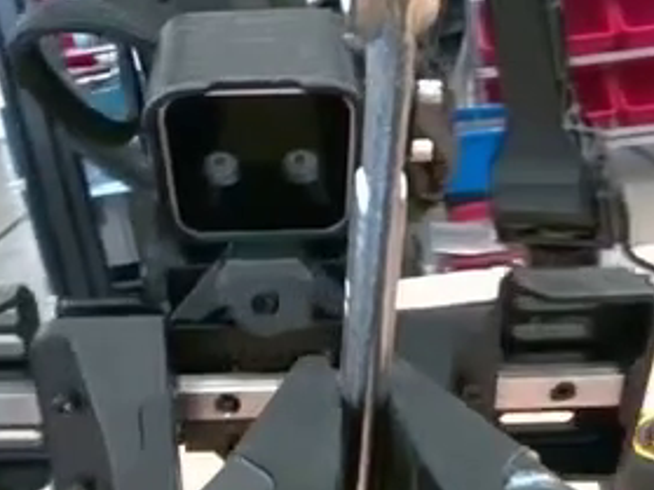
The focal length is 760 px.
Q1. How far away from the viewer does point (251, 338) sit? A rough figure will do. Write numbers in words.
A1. Six inches

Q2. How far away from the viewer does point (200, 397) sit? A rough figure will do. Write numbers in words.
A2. Six inches

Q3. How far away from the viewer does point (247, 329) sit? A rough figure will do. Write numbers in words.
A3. Six inches

